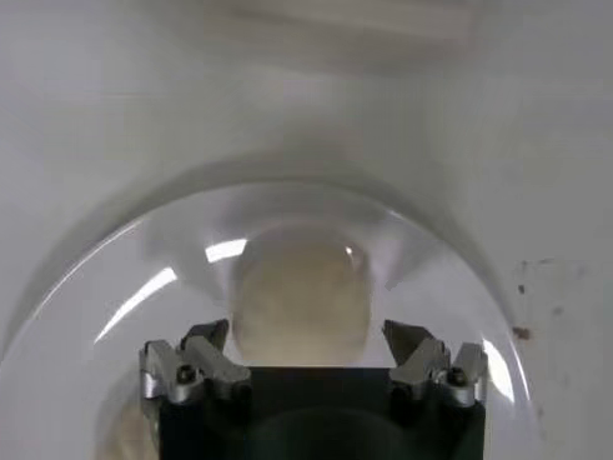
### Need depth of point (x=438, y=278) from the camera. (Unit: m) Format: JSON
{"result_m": 0.245}

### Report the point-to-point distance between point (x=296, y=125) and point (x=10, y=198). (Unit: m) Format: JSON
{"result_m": 0.170}

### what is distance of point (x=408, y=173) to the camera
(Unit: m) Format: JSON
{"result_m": 0.264}

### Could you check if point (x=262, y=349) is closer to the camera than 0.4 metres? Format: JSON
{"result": true}

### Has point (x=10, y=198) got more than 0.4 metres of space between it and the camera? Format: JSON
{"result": false}

